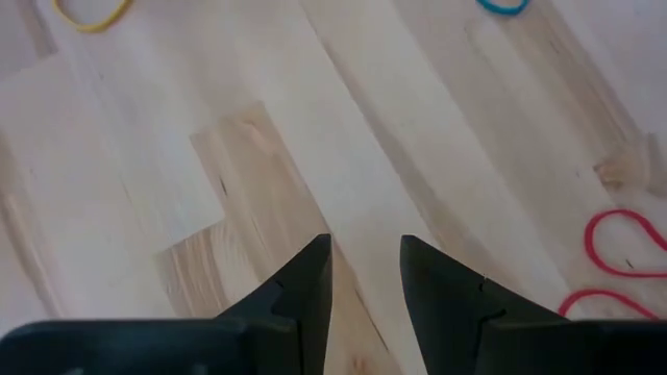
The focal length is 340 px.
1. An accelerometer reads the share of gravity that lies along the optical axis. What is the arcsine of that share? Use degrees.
81
